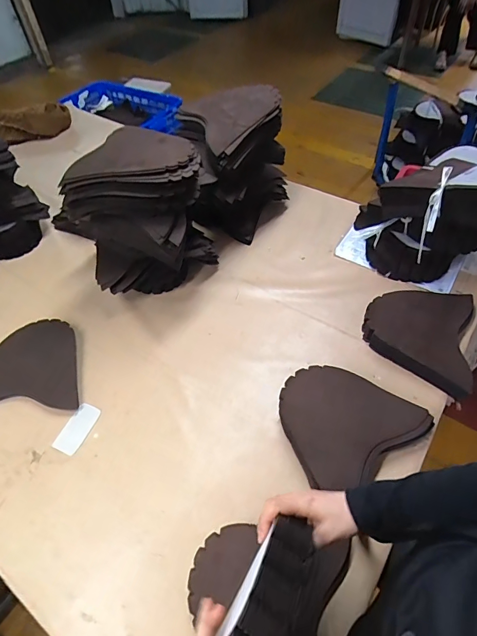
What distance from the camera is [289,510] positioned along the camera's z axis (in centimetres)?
46.4

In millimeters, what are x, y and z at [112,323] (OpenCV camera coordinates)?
(-292, 14, 890)

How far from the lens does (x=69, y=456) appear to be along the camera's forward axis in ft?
2.366

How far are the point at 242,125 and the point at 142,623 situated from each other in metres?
0.941

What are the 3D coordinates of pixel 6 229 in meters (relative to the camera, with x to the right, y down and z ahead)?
(-0.613, -0.233, 1.016)

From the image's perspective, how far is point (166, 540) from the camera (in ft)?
2.085

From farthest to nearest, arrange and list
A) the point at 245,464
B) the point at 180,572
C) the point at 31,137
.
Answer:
1. the point at 31,137
2. the point at 245,464
3. the point at 180,572

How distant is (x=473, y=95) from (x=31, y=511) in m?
2.650

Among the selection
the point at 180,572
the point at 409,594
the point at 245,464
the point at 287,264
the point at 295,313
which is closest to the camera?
the point at 409,594

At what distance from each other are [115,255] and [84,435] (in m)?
0.390

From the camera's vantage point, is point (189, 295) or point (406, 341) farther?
point (189, 295)

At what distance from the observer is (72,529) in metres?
0.645

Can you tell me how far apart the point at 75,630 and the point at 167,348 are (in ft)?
1.612

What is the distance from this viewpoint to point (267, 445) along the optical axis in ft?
2.331

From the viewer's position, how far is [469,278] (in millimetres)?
927

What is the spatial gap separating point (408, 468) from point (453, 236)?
0.492m

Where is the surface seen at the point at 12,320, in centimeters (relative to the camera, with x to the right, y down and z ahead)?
(-53.2, 0.7, 90.2)

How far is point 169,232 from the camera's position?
30.22 inches

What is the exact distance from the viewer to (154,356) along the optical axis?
33.09 inches

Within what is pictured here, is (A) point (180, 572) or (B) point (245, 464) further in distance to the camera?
(B) point (245, 464)

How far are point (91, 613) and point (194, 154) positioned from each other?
795 mm

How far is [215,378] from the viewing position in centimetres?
81.0

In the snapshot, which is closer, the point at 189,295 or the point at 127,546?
the point at 127,546
